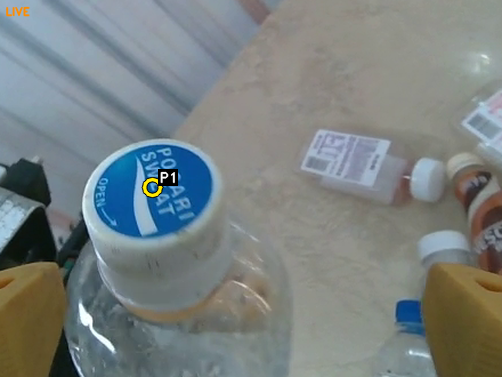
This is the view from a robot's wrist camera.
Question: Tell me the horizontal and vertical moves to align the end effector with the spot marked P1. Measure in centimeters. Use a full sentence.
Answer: To center the spot marked P1 on the tool axis, the gripper moves 2 centimetres left and 2 centimetres up.

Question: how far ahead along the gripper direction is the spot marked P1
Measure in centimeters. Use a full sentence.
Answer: In the gripper's forward direction, the gap from the tips to the spot marked P1 measures 1 centimetre.

